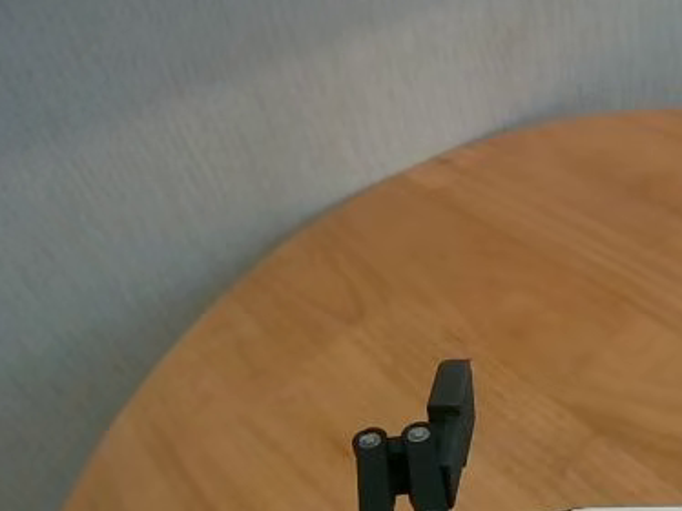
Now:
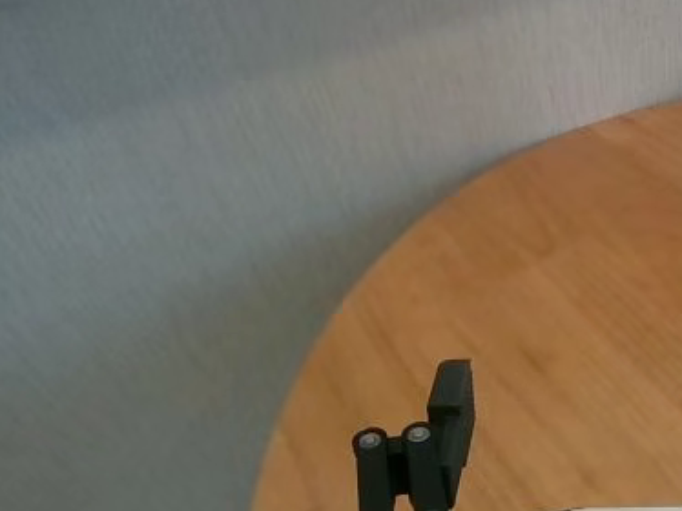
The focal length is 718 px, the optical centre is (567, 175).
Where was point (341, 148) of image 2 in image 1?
[110, 235]
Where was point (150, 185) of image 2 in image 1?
out of view
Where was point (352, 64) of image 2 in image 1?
[106, 139]
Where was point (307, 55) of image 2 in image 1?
[44, 136]
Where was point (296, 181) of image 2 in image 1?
[58, 280]
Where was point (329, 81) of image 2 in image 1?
[78, 161]
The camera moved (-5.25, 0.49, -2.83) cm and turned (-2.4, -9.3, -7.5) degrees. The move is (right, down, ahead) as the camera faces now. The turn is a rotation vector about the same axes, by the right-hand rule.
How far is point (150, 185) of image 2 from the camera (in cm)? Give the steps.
Same point in image 1: out of view, so can't triangulate
Depth ≈ 49.8 cm
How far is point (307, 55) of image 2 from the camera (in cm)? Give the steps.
Same point in image 1: (44, 136)
Lens distortion: too large to triangulate
Depth ≈ 48.7 cm
